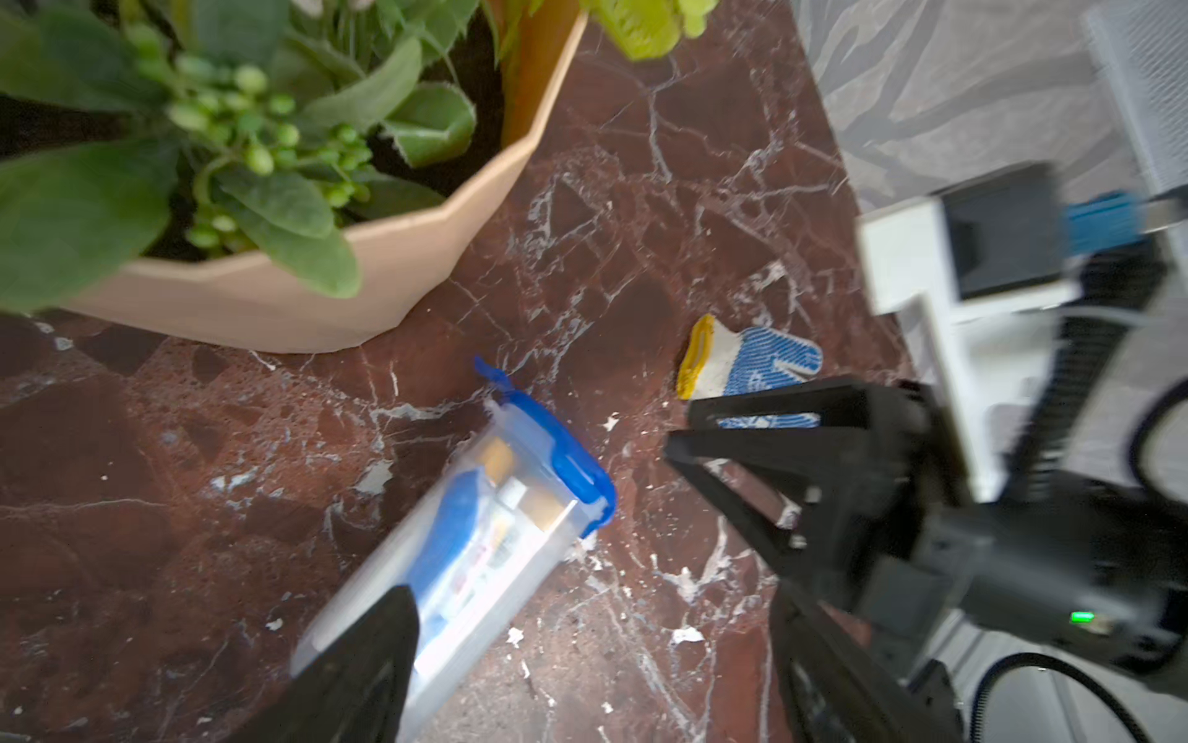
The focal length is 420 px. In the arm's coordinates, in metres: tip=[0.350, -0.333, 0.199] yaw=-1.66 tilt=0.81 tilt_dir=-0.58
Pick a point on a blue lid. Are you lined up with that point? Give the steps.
Blue lid: pixel (579, 470)
Going straight down, the gripper lands at: (485, 540)
Error right in the picture ≈ 0.039 m
Error up in the picture ≈ 0.030 m
Picture right, in the arm's axes = (cos(yaw), sin(yaw)) = (cos(-1.66), sin(-1.66)) = (-0.089, -0.996)
Picture up, in the arm's axes = (-sin(yaw), cos(yaw)) = (0.996, -0.089)
Move = error right * picture right + error up * picture up = 0.039 * (-0.089, -0.996) + 0.030 * (0.996, -0.089) = (0.026, -0.042) m
New position = tip + move = (0.350, -0.333) + (0.026, -0.042) = (0.376, -0.375) m
Distance to move = sqrt(0.026^2 + (-0.042)^2) = 0.049 m
Lined up (within 0.02 m)? 0.049 >= 0.02, so no
